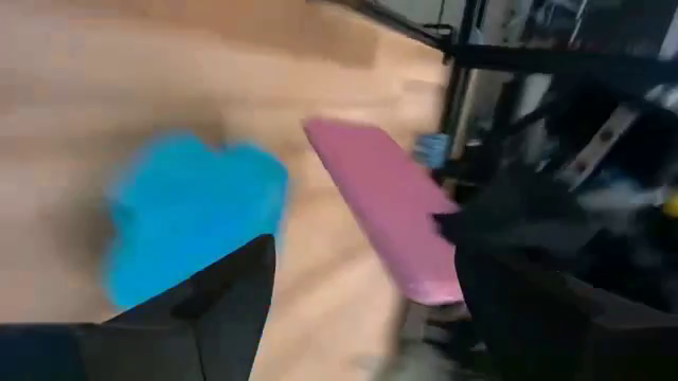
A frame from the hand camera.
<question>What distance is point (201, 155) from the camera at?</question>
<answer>Approximately 207 mm.</answer>
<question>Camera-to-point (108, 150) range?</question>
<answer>195 mm or so.</answer>
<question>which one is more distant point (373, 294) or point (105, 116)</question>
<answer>Point (373, 294) is further.</answer>
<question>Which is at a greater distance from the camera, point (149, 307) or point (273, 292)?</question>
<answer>Point (273, 292), I'd say.</answer>
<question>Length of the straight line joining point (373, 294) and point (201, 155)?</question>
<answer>Straight line: 499 mm.</answer>
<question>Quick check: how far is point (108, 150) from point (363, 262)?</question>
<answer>It's about 425 mm.</answer>
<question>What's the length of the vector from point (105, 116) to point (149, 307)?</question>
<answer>Approximately 172 mm.</answer>
